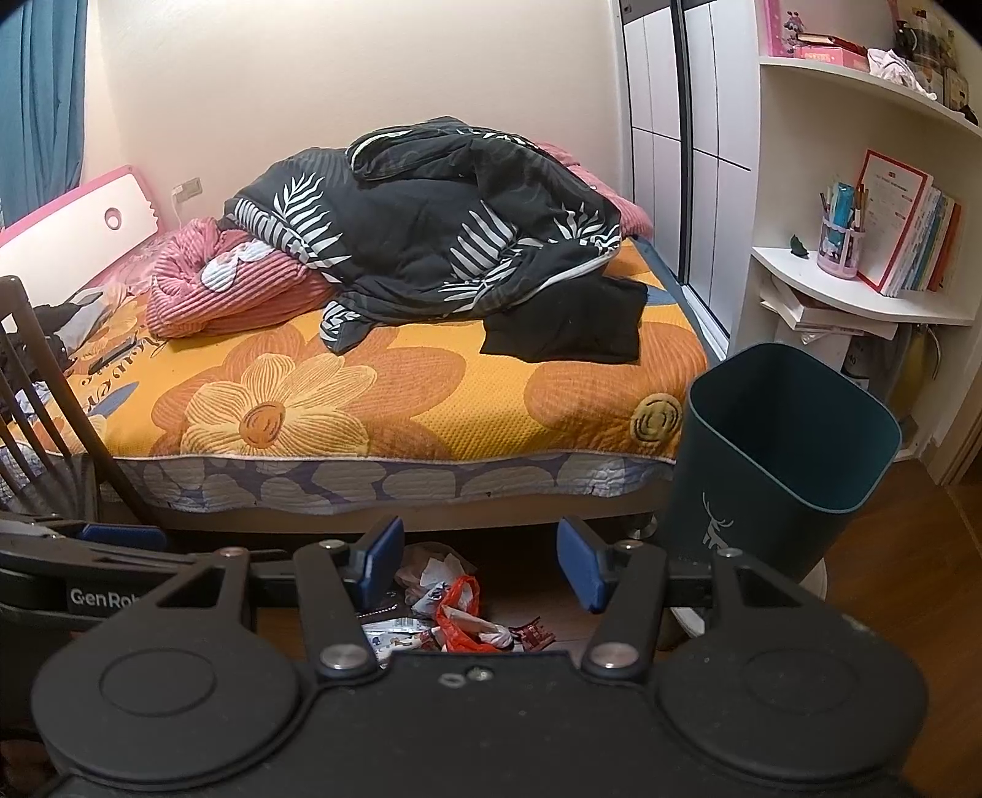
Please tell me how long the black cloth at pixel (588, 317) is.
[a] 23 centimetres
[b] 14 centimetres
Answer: a
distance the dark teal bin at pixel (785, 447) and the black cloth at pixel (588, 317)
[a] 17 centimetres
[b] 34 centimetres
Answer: b
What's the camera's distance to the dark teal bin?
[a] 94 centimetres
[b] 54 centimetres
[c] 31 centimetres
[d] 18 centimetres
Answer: b
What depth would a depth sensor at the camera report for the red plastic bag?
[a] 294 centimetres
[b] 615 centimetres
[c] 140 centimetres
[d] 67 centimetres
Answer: d
